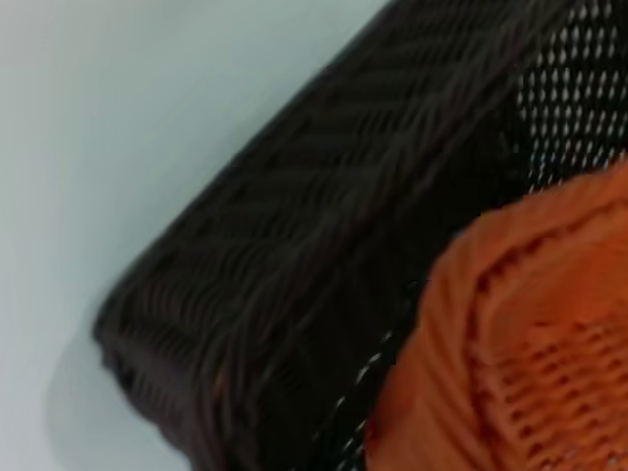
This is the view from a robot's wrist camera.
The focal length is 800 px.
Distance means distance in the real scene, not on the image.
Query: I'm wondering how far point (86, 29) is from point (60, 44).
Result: 11 mm
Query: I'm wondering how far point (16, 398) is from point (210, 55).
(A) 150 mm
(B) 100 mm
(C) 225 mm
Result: A
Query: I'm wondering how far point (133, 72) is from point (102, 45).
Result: 15 mm
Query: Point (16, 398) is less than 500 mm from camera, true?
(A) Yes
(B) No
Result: A
